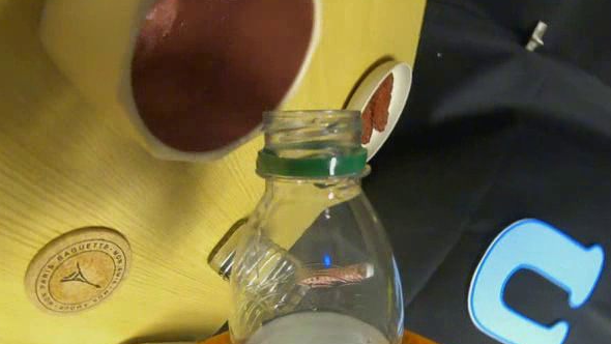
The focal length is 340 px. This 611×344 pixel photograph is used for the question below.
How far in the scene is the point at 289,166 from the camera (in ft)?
0.30

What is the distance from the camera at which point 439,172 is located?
690 mm

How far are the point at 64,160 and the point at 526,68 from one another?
1.02 m

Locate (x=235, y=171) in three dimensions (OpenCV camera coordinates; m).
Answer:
(-0.081, -0.001, 0.389)

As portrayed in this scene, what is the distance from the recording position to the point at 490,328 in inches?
20.22

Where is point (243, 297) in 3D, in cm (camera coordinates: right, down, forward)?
(-2.0, 4.5, 9.8)

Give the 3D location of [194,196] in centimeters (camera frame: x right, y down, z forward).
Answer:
(-12.0, 2.9, 35.0)

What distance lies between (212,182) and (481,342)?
0.58 m

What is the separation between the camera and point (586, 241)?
0.56m

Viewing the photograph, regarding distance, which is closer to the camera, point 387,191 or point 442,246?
point 442,246

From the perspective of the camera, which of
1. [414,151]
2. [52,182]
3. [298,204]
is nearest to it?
[298,204]

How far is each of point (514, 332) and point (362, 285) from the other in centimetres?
64.9

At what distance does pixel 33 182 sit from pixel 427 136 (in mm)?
738

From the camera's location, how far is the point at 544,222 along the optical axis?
0.60 m

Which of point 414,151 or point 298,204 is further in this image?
point 414,151

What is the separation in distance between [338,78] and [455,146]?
400 millimetres

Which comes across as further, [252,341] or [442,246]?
[442,246]

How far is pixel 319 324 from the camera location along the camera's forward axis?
0.09 m

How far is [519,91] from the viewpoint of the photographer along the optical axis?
77.2cm

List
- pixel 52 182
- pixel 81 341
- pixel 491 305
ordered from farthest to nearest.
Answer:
pixel 491 305, pixel 81 341, pixel 52 182

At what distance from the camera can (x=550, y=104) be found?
0.74 metres

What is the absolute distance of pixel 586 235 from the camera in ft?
1.84

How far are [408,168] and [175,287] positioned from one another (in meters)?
0.53
